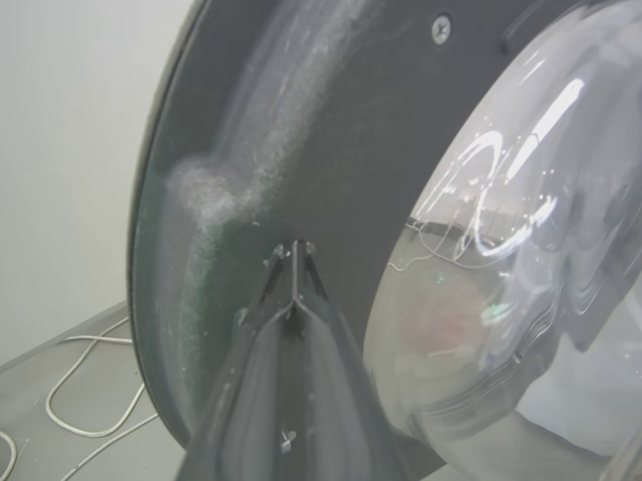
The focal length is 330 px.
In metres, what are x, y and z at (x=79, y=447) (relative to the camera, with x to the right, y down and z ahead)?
(-0.453, 0.392, 0.584)

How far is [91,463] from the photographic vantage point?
1.839 feet

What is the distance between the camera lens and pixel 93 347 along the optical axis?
79.4 cm

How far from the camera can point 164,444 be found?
0.593m

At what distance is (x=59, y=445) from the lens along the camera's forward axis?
23.11 inches

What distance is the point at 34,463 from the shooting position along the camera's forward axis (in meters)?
0.555

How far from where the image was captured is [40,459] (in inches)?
22.16

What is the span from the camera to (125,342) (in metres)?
0.805

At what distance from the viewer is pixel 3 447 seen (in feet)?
1.887

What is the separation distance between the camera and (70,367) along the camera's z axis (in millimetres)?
742
